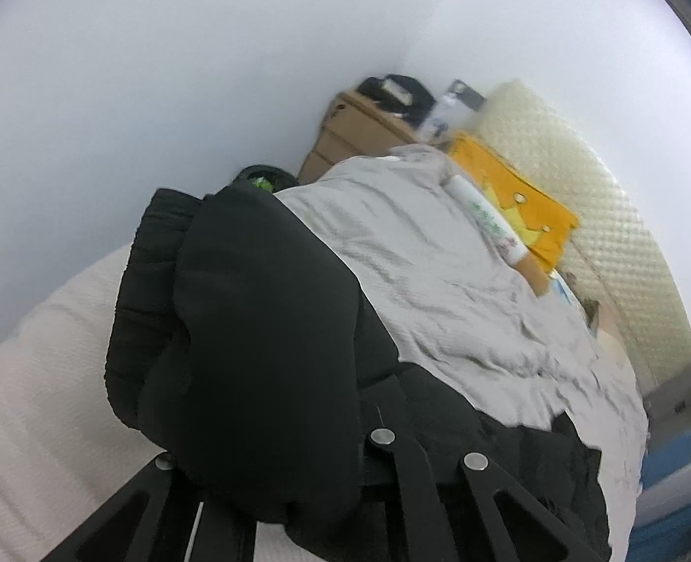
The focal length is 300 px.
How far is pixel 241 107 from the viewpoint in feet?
2.425

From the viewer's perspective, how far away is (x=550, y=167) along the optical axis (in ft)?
3.298

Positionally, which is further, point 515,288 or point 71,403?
point 515,288

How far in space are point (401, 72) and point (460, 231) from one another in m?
1.044

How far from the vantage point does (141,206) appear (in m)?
0.693

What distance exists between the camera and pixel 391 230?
552mm

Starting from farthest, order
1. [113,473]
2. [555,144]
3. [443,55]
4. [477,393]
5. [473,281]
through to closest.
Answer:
[443,55] > [555,144] > [473,281] > [477,393] > [113,473]

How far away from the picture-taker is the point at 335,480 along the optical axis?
6.4 cm

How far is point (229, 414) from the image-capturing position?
0.212ft

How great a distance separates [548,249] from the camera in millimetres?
976

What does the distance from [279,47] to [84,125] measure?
1.785ft

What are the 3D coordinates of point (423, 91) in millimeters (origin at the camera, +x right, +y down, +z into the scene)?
(373, -866, 1174)

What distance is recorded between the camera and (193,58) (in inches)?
19.10

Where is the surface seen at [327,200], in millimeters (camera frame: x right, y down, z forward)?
(-30, -138, 508)

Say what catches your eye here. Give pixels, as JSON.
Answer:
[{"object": "cuff", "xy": [145, 303]}]

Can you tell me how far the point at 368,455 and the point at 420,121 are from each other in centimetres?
124.3

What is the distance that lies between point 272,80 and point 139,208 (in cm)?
53.2

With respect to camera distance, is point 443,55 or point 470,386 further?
point 443,55
